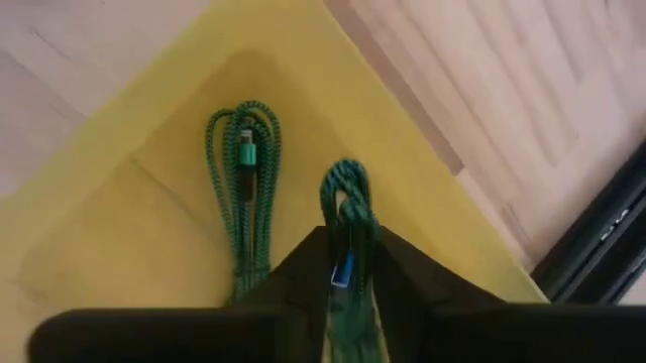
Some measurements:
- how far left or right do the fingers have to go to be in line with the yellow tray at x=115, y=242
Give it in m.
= left by 0.114
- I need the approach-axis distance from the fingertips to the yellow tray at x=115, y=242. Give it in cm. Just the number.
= 4.8
